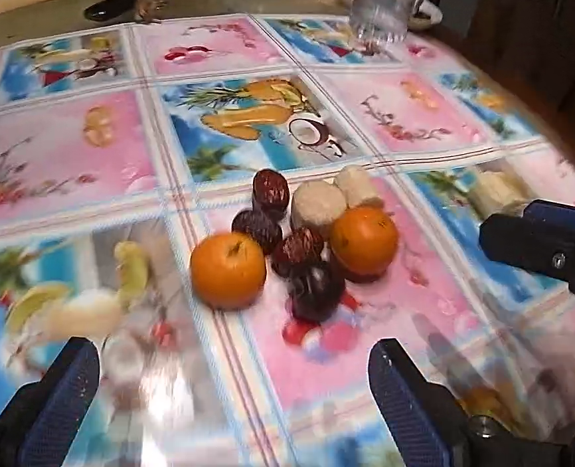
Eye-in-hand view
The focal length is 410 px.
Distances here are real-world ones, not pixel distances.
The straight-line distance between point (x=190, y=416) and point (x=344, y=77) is 33.0 centimeters.
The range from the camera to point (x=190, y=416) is 16.0 centimeters.
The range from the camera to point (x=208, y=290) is 18.2 centimeters.
